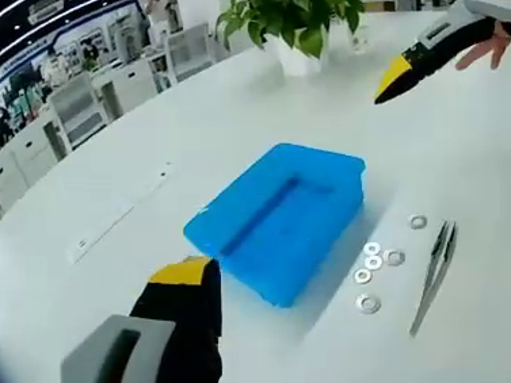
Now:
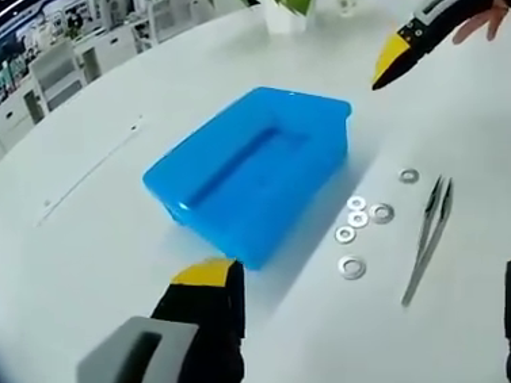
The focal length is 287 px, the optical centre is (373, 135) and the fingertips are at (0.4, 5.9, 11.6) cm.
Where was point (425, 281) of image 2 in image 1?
[431, 314]
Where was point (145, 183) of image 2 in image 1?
[186, 235]
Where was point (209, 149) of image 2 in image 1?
[239, 203]
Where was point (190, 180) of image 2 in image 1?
[224, 231]
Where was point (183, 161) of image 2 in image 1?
[217, 215]
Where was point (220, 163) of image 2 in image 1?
[249, 214]
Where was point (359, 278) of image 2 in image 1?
[375, 312]
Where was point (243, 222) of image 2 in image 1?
[273, 268]
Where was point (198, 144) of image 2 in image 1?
[229, 198]
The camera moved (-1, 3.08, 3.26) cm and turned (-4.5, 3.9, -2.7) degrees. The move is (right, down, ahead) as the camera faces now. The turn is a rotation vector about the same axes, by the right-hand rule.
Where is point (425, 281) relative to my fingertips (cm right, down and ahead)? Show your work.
Match in image 1: (431, 314)
Lens distortion: too large to triangulate
Estimated depth ≈ 17.2 cm
Right of the camera ≈ 3.5 cm
Down from the camera ≈ 9.8 cm
Offset = (right, down, depth) - fingertips = (3.5, 9.8, 17.2) - (0.4, 5.9, 11.6) = (3.1, 3.9, 5.6) cm
Between the fingers? no
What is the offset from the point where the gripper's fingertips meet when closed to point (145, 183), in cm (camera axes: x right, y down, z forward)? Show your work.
Match in image 1: (186, 235)
Lens distortion: too large to triangulate
Estimated depth ≈ 17.2 cm
Right of the camera ≈ -18.0 cm
Down from the camera ≈ 3.8 cm
Offset = (right, down, depth) - fingertips = (-18.0, 3.8, 17.2) - (0.4, 5.9, 11.6) = (-18.4, -2.1, 5.6) cm
Between the fingers? no
